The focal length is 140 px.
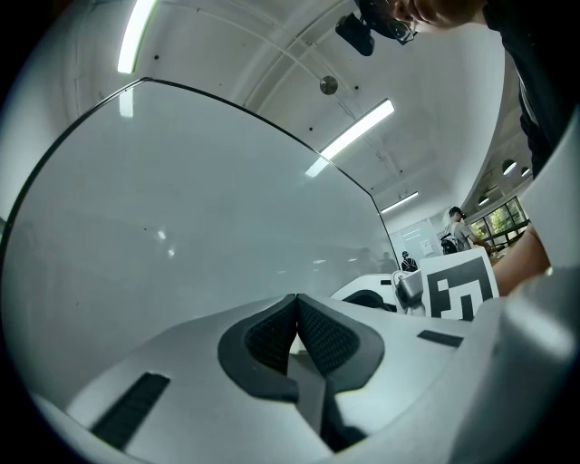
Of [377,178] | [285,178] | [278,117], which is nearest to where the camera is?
[285,178]

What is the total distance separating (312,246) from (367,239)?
0.326 m

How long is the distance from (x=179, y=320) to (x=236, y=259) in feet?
0.317

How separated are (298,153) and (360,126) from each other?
155.9 cm

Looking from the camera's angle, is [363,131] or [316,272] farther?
[363,131]

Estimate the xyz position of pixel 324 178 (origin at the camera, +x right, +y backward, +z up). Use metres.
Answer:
(0.112, -0.438, 0.172)

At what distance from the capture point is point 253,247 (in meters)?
0.190

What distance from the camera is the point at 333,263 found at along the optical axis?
0.968 feet

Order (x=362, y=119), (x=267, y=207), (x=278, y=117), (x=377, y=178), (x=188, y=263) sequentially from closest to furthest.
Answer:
(x=188, y=263) < (x=267, y=207) < (x=362, y=119) < (x=278, y=117) < (x=377, y=178)

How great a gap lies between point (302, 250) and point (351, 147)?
10.054ft

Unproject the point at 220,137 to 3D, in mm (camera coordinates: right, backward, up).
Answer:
(-143, -226, 187)

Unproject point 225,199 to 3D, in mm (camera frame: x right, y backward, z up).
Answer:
(-99, -188, 45)

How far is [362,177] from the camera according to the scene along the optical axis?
130.69 inches

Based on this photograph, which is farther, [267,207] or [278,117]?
[278,117]

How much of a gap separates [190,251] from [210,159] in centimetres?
15.6

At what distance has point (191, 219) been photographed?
14.8cm

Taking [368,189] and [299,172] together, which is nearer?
[299,172]

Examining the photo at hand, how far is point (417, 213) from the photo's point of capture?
11.987ft

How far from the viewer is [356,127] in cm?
130.9

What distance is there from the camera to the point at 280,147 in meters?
0.344

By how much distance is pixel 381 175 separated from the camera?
329.7 cm

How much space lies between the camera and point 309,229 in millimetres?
285

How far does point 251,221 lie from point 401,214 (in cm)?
553.4
